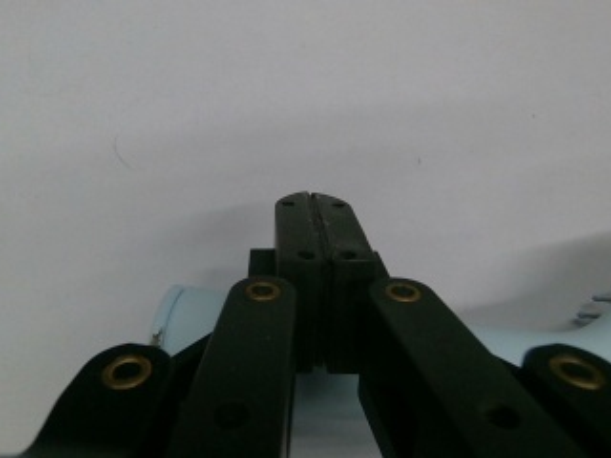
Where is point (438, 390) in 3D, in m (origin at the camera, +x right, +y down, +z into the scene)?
(0.017, 0.021, 0.054)

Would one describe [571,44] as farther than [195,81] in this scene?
Yes

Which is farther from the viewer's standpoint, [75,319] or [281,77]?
[281,77]

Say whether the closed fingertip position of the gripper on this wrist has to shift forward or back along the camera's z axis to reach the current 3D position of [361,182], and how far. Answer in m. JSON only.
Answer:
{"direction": "forward", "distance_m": 0.029}

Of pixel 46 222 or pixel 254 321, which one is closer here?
pixel 254 321

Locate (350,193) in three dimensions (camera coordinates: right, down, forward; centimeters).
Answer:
(1.5, -1.2, 13.9)

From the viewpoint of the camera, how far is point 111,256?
0.122 m

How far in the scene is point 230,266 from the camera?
4.93 inches

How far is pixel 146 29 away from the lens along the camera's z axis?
0.156 meters

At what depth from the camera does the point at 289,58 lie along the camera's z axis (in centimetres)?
15.7

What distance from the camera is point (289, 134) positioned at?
0.145 m

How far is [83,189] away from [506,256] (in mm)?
138

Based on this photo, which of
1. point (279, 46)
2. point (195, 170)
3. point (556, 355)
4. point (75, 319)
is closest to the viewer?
point (556, 355)

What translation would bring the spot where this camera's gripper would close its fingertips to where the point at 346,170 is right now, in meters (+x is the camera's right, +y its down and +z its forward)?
(0.010, -0.022, 0.030)

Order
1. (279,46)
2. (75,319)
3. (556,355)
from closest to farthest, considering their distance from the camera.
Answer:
1. (556,355)
2. (75,319)
3. (279,46)

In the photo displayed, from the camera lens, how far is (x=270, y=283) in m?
0.074

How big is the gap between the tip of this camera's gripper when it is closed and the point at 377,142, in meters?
0.052

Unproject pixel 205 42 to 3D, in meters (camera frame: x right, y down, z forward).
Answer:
(-0.038, -0.071, 0.156)

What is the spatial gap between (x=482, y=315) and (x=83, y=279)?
120mm

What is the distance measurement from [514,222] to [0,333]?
0.160m

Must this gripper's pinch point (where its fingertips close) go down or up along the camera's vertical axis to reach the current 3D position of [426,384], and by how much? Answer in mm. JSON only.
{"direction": "down", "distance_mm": 19}

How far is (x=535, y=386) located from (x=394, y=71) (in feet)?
0.424

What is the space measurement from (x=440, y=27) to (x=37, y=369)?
0.186 metres

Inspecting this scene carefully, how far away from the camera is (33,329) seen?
0.368 feet

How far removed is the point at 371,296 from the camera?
73 mm

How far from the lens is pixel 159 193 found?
0.132 metres

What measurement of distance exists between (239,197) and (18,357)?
7.8cm
